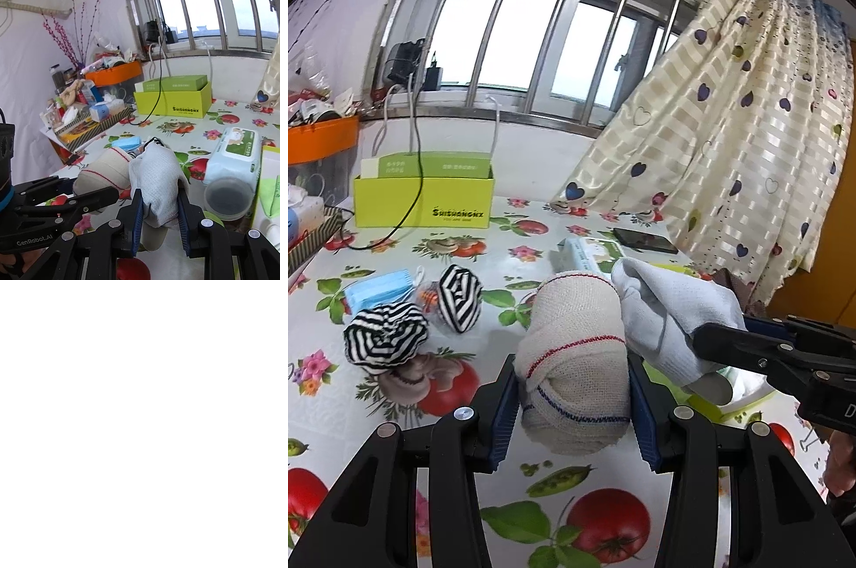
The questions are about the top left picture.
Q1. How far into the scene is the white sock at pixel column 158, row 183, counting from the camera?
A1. 11 centimetres

